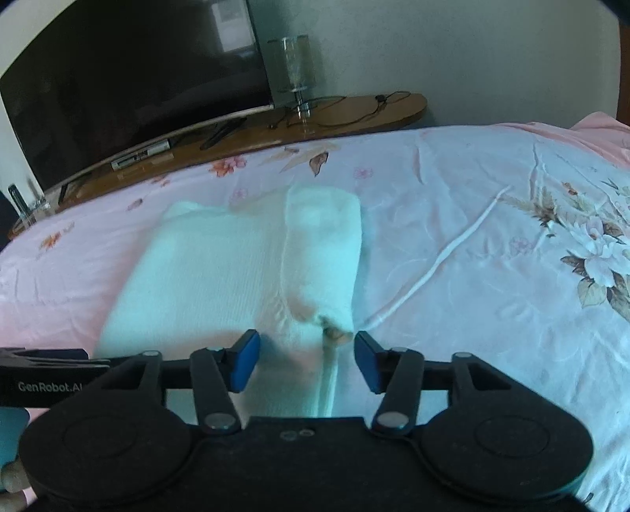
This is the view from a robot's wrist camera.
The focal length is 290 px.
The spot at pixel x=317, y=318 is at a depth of 0.16 m.
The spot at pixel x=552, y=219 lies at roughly 0.23 m from the camera.
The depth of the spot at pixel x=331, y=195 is 0.25 m.
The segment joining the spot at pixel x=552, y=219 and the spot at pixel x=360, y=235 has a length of 0.22 m.
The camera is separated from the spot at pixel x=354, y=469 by 0.04 m.
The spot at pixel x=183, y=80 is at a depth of 0.71 m.
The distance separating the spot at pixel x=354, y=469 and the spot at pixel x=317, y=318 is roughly 0.11 m.
